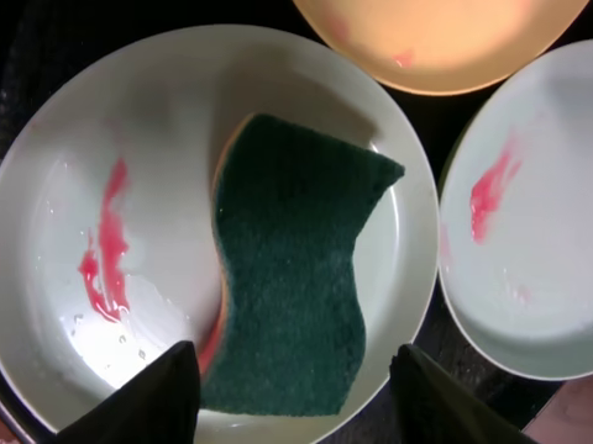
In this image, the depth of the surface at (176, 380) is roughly 7.8 centimeters.
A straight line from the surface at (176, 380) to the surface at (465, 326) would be 18.3 centimeters long.
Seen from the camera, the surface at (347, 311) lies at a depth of 17.2 centimeters.
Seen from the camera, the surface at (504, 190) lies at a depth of 22.2 centimeters.
